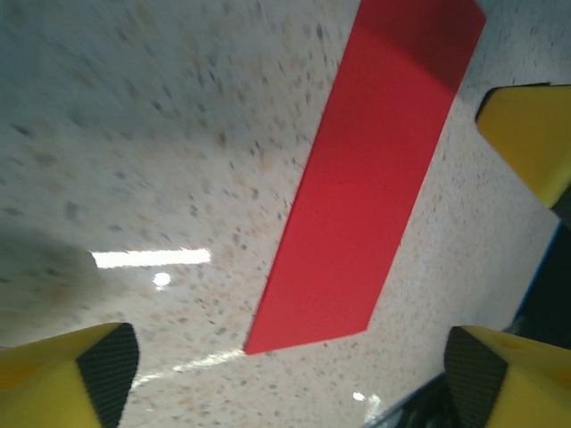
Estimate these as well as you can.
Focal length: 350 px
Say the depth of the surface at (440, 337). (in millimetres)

Around 343 millimetres.

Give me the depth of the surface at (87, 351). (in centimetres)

Roughly 7.3 centimetres.

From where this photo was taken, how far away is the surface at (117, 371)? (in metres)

0.085 metres, roughly.

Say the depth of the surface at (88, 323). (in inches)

4.1 inches.

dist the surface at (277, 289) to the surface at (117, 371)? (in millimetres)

Just about 81 millimetres.

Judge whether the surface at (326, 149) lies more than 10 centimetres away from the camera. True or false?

True.

